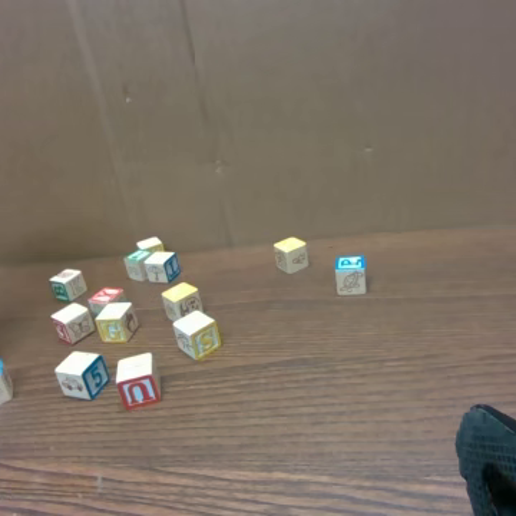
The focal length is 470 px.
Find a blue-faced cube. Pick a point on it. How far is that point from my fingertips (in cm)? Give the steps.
Where the fingertips would meet: at (235, 427), depth ≈ 9.5 cm
Blue-faced cube: at (350, 264), depth ≈ 47.9 cm
Forward = object depth - fingertip depth = 47.9 - 9.5 = 38.4 cm
Right of the fingertips ≈ 11.7 cm
Down from the fingertips ≈ -2.6 cm
Total distance = √(forward² + right² + down²) = √(38.4² + 11.7² + (-2.6)²) = 40.2 cm
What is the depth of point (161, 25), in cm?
55.0
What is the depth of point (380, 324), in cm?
42.9
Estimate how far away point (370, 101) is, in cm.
54.2
